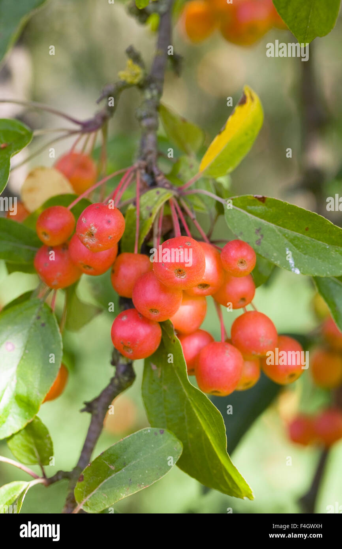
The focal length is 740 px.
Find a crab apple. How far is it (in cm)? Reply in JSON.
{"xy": [218, 368], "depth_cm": 26.7}
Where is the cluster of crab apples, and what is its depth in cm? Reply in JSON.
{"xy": [168, 294], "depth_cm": 25.3}
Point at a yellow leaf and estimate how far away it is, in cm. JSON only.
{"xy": [234, 136], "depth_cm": 30.2}
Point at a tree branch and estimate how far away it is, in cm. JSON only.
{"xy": [98, 419], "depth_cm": 29.7}
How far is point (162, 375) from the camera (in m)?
0.283
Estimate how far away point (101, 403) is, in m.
0.298
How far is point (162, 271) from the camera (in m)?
0.246
